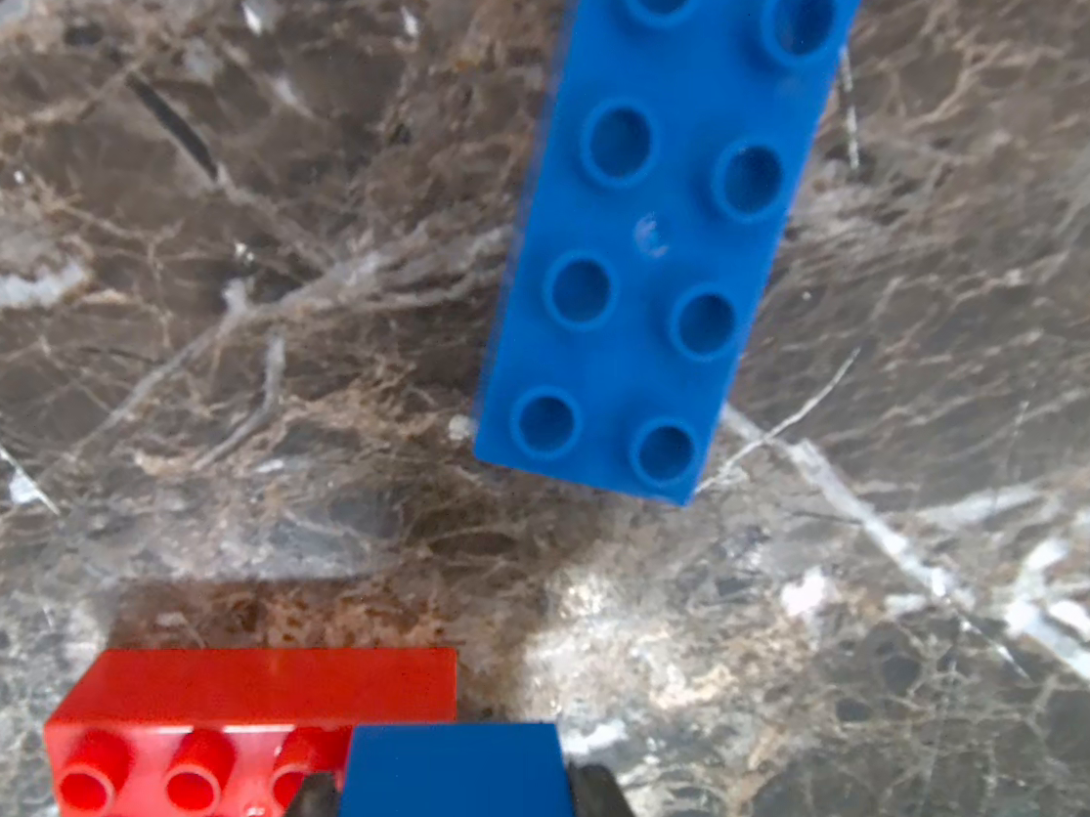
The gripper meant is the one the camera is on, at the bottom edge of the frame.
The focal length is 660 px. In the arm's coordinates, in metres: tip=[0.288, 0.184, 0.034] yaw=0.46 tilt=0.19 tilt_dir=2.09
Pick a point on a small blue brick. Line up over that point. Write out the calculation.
Small blue brick: at (453, 794)
Spot straight below the gripper: (461, 807)
Offset right in the picture ≈ -0.001 m
Offset up in the picture ≈ 0.008 m
Picture right, in the arm's axes = (cos(yaw), sin(yaw)) = (cos(0.46), sin(0.46)) = (0.896, 0.444)
Picture up, in the arm's axes = (-sin(yaw), cos(yaw)) = (-0.444, 0.896)
Move = offset right * picture right + offset up * picture up = -0.001 * (0.896, 0.444) + 0.008 * (-0.444, 0.896) = (-0.004, 0.007) m
New position = tip + move = (0.288, 0.184) + (-0.004, 0.007) = (0.284, 0.191) m
Distance to move = sqrt((-0.004)^2 + 0.007^2) = 0.008 m
Lined up already (within 0.02 m)? 0.008 < 0.02, so yes
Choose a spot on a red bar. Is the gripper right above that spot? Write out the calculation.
Red bar: at (174, 764)
Spot straight below the gripper: (461, 807)
Offset right in the picture ≈ -0.043 m
Offset up in the picture ≈ 0.003 m
Picture right, in the arm's axes = (cos(yaw), sin(yaw)) = (cos(0.46), sin(0.46)) = (0.896, 0.444)
Picture up, in the arm's axes = (-sin(yaw), cos(yaw)) = (-0.444, 0.896)
Move = offset right * picture right + offset up * picture up = -0.043 * (0.896, 0.444) + 0.003 * (-0.444, 0.896) = (-0.040, -0.016) m
New position = tip + move = (0.288, 0.184) + (-0.040, -0.016) = (0.248, 0.168) m
Distance to move = sqrt((-0.040)^2 + (-0.016)^2) = 0.043 m
Lined up (within 0.02 m)? 0.043 >= 0.02, so no
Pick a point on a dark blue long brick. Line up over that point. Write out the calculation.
Dark blue long brick: at (668, 193)
Spot straight below the gripper: (461, 807)
Offset right in the picture ≈ 0.025 m
Offset up in the picture ≈ 0.079 m
Picture right, in the arm's axes = (cos(yaw), sin(yaw)) = (cos(0.46), sin(0.46)) = (0.896, 0.444)
Picture up, in the arm's axes = (-sin(yaw), cos(yaw)) = (-0.444, 0.896)
Move = offset right * picture right + offset up * picture up = 0.025 * (0.896, 0.444) + 0.079 * (-0.444, 0.896) = (-0.013, 0.082) m
New position = tip + move = (0.288, 0.184) + (-0.013, 0.082) = (0.275, 0.266) m
Distance to move = sqrt((-0.013)^2 + 0.082^2) = 0.083 m
Lined up already (within 0.02 m)? 0.083 >= 0.02, so no
